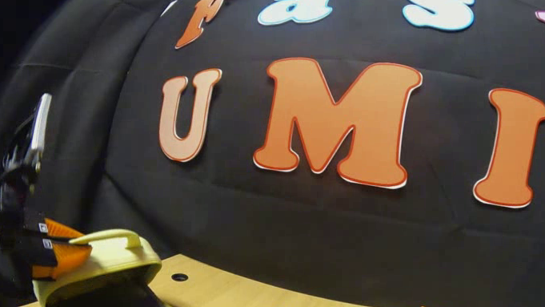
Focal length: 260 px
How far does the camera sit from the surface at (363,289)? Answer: 52.1 cm
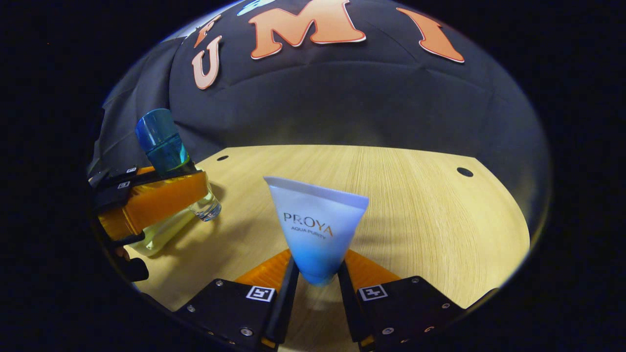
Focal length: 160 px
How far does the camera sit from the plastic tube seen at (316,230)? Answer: 8.2 cm
